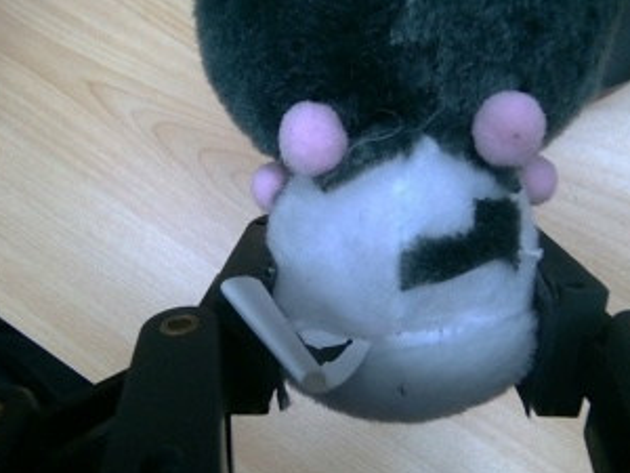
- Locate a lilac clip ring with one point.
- This image doesn't seem to have a lilac clip ring in it.
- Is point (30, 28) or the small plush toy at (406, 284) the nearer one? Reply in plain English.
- The small plush toy at (406, 284) is closer.
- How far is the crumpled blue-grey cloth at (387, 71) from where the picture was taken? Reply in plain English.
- The camera can't see the crumpled blue-grey cloth from here.
